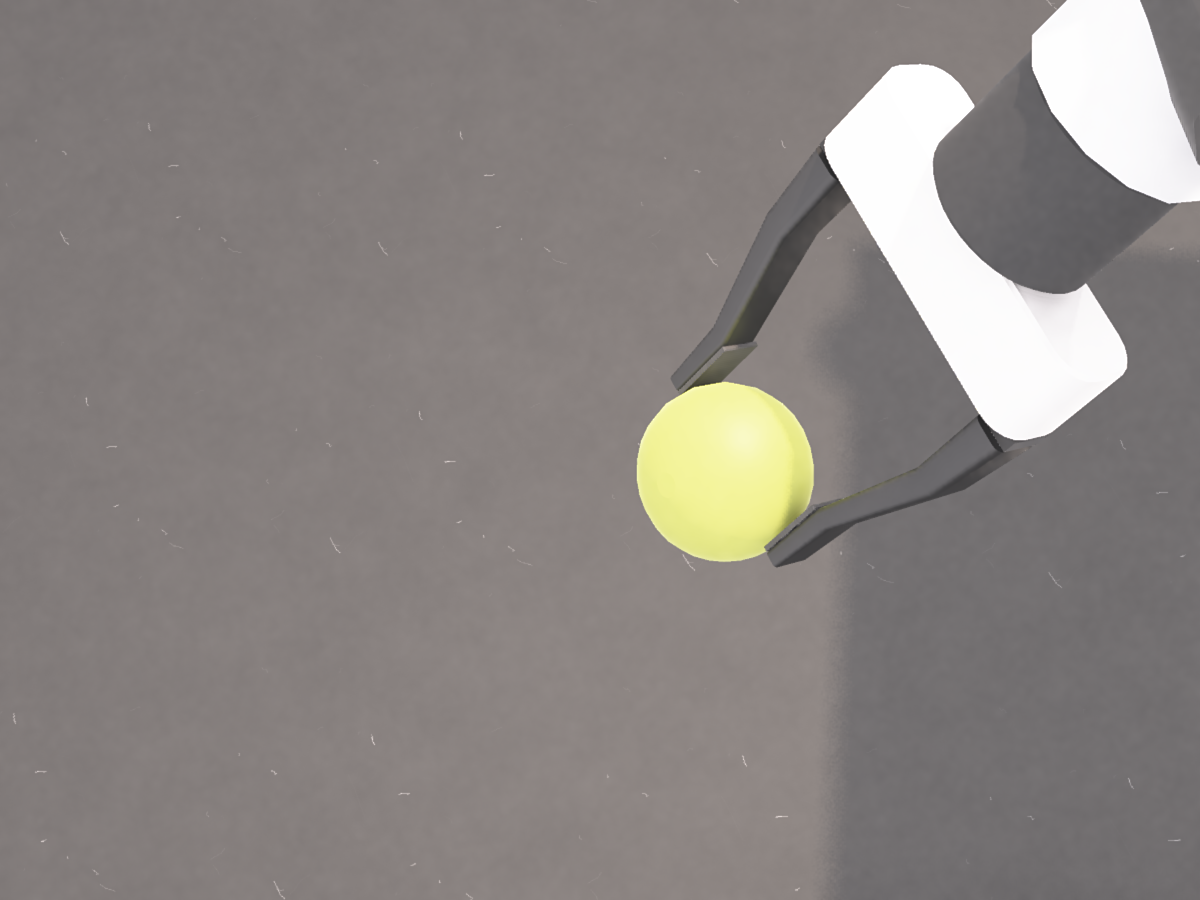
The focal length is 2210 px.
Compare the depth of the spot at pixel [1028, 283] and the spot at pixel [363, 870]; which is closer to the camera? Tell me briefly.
I'd say the spot at pixel [1028, 283].
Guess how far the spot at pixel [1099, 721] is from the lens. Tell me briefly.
Approximately 1.83 m.
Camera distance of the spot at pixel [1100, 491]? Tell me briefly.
1.93 m, roughly.
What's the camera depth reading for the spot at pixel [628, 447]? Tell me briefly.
1.99 m.
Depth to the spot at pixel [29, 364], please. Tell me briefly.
2.08 m, roughly.
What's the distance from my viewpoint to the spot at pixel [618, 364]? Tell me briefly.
2.03 m.
